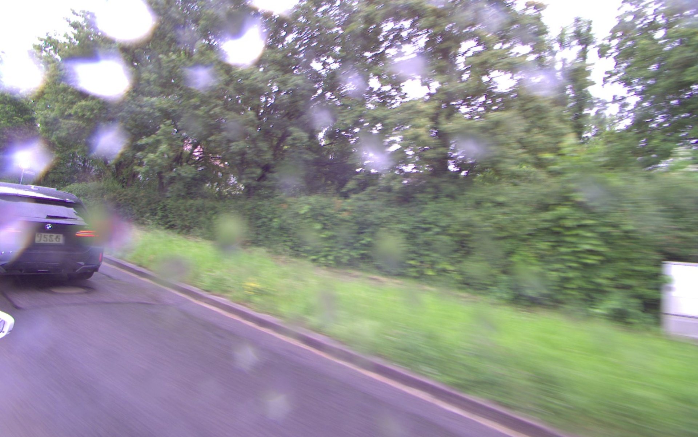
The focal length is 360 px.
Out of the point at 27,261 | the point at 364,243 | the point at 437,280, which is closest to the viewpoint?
the point at 27,261

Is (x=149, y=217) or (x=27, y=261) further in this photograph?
(x=149, y=217)

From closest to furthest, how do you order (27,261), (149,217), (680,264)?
(27,261) → (680,264) → (149,217)

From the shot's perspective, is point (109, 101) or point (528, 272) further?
point (109, 101)

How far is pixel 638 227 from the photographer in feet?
23.9

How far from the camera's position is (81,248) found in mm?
5477

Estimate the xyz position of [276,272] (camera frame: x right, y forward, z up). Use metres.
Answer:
(-1.58, 7.69, -0.91)

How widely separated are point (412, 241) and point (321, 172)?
391 inches

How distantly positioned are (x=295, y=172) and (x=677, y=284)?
35.5ft

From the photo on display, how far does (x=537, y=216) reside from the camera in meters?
8.34

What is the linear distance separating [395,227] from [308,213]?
316 centimetres

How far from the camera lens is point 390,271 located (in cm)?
1028

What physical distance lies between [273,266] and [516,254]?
5.71 meters

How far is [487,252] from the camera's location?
29.7 feet

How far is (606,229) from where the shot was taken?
7.32 m

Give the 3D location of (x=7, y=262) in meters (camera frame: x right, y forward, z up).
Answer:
(-4.51, 4.72, -0.43)

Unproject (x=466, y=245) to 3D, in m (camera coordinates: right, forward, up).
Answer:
(3.16, 9.81, -0.44)

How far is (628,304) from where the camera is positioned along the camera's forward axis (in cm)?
746

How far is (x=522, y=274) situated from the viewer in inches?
336

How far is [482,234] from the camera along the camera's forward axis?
8.96 meters

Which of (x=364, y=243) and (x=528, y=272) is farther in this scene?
(x=364, y=243)

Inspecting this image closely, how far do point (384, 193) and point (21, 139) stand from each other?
3065 cm

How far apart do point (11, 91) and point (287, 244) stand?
31.1m
